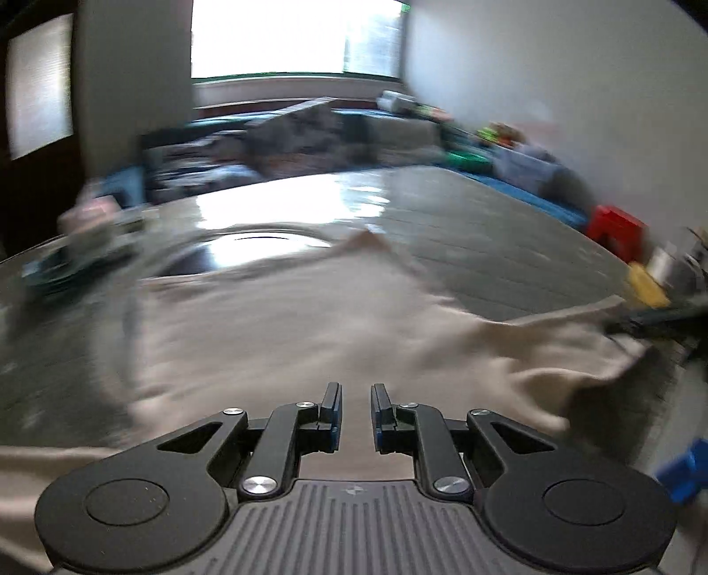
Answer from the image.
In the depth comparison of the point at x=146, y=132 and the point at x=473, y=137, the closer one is the point at x=146, y=132.
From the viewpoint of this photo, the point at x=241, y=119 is 6 ft away.
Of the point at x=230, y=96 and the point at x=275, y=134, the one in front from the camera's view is the point at x=275, y=134.
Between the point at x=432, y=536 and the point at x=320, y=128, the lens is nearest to the point at x=432, y=536.
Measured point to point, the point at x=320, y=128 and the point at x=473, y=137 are 4 ft apart.
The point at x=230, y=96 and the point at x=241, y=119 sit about 2 ft from each other.
